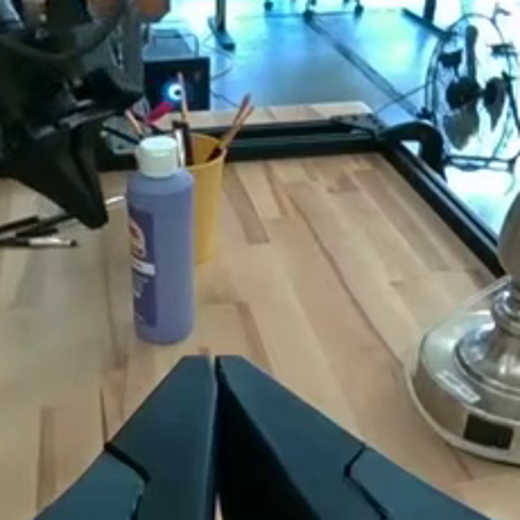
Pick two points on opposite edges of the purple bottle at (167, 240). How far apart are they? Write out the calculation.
True span ≈ 4.6 cm
Edges: (132, 241), (193, 240)
Span in the image = √((193 − 132)² + (241 − 240)²) = 61 px
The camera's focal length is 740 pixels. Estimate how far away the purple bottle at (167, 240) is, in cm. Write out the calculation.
Distance from the camera = focal length × true span ÷ span in the image = 740 × 4.6 ÷ 61 = 55.8 cm
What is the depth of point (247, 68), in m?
3.688
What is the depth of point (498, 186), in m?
2.565
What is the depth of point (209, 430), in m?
0.080
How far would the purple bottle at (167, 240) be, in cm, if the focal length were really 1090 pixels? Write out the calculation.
Distance from the camera = focal length × true span ÷ span in the image = 1090 × 4.6 ÷ 61 = 82.2 cm
